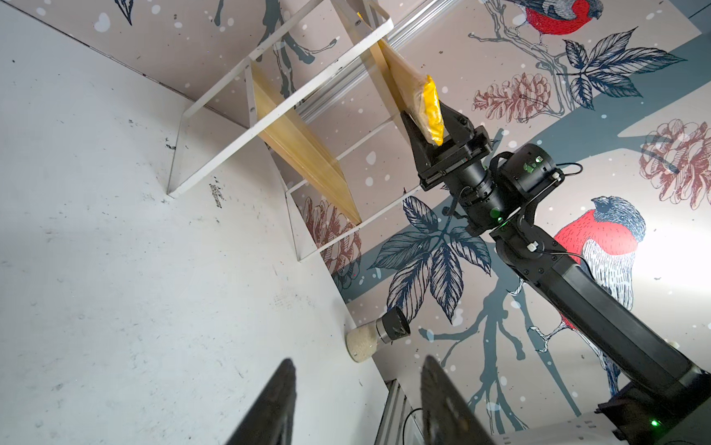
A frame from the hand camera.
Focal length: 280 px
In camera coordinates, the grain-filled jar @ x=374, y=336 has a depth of 595 millimetres.
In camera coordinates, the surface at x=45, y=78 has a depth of 310 millimetres.
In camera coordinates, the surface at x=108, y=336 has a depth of 248 millimetres.
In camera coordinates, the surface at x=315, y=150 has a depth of 553 millimetres.
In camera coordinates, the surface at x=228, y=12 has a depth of 494 millimetres.
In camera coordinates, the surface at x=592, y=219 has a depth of 607 millimetres.
